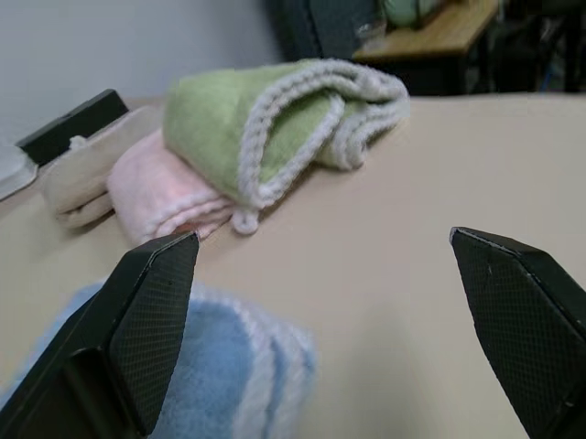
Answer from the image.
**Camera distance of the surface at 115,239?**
Roughly 32.8 cm from the viewpoint.

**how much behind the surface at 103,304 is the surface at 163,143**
Roughly 25.5 cm.

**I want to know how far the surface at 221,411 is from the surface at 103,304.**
About 6.8 cm apart.

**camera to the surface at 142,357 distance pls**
Estimated at 6.7 cm.

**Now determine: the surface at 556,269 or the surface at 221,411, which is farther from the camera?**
The surface at 221,411 is more distant.

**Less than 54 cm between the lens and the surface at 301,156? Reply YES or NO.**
YES.

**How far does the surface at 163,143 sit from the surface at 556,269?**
Just about 30.7 cm.

